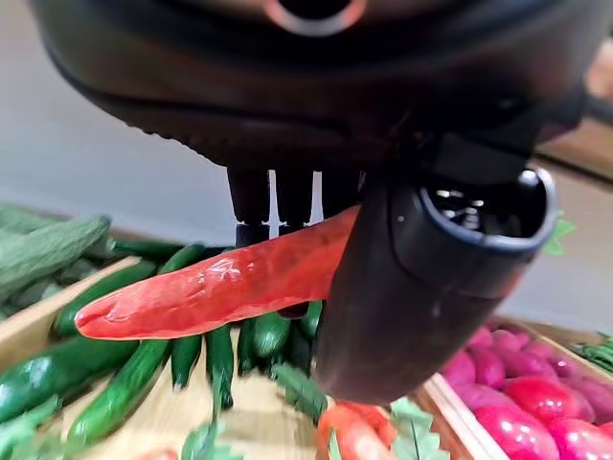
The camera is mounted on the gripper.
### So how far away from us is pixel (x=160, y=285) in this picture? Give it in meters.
Estimated at 0.110 m.

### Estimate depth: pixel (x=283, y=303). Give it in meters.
Maybe 0.106 m.

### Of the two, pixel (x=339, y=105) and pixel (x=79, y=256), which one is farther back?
That would be pixel (x=79, y=256).

